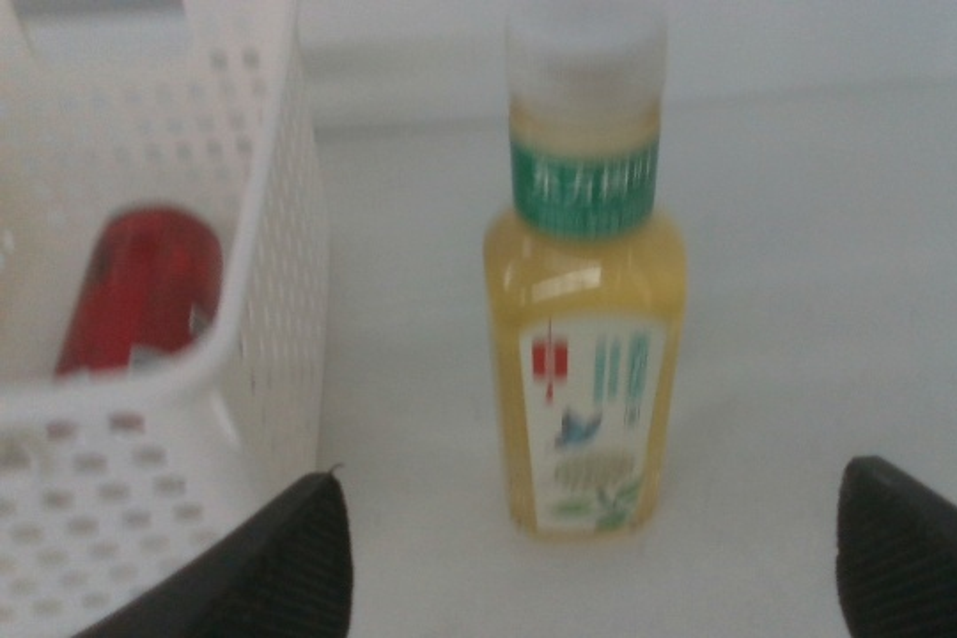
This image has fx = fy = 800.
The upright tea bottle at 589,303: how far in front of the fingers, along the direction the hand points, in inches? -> Roughly 4.4in ahead of the tips.
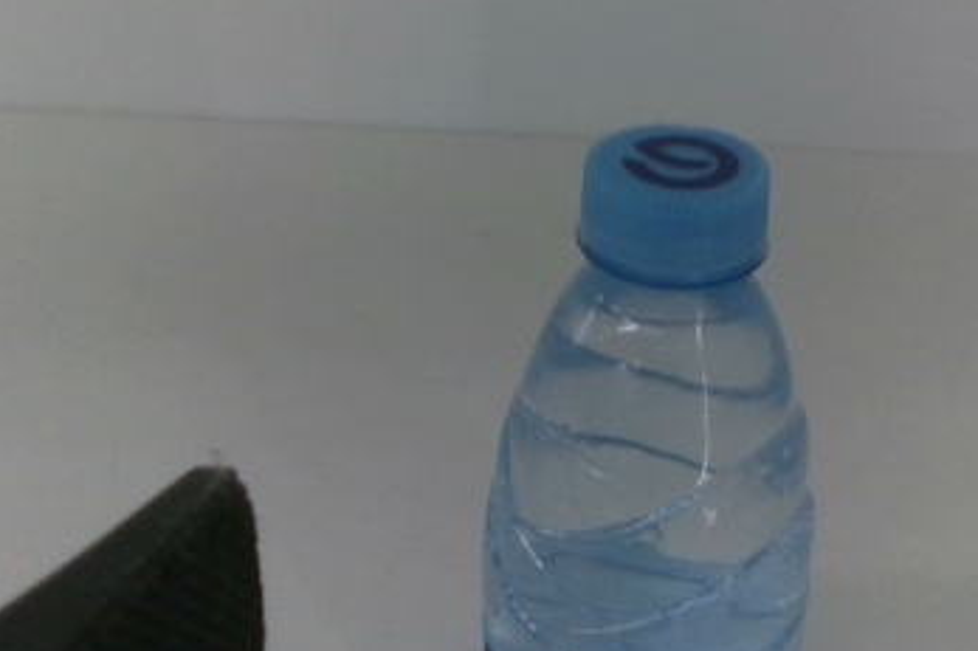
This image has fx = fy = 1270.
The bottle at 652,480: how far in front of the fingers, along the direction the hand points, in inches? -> Roughly 3.5in ahead of the tips.
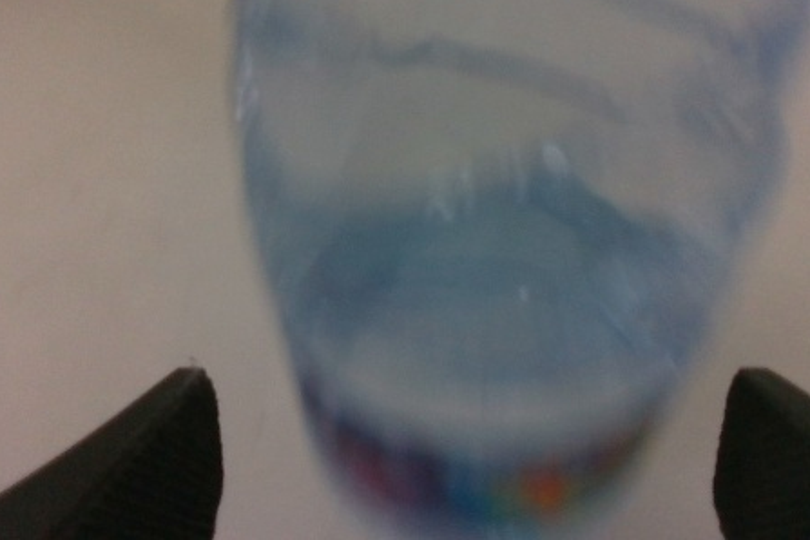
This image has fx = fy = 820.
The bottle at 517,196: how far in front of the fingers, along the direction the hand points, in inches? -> Roughly 4.7in ahead of the tips.
